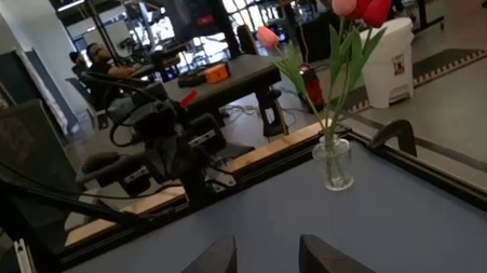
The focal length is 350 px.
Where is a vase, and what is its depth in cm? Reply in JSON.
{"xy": [332, 152], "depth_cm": 63.1}
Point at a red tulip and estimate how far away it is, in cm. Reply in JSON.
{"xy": [377, 12], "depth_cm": 50.6}
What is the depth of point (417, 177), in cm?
60.9
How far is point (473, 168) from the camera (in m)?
1.911
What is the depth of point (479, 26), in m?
3.840
